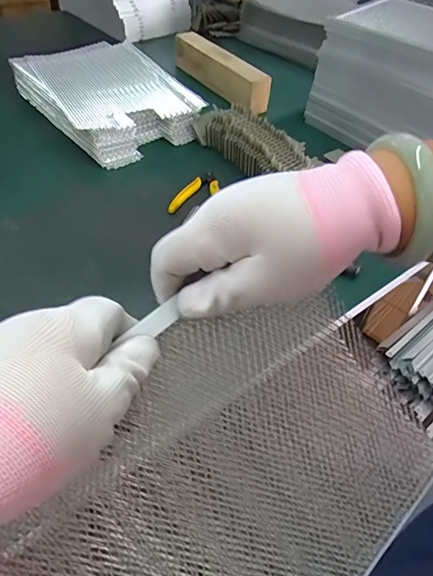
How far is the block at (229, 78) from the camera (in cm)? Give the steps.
Opposite edges: (175, 45), (269, 101)
True span ~ 22.5 cm
Span in the image = sqrt((269 - 175)**2 + (101 - 45)**2) = 109 px
Focal length ~ 430 px
Distance = focal length * true span / span in the image = 430 * 22.5 / 109 = 88.8 cm
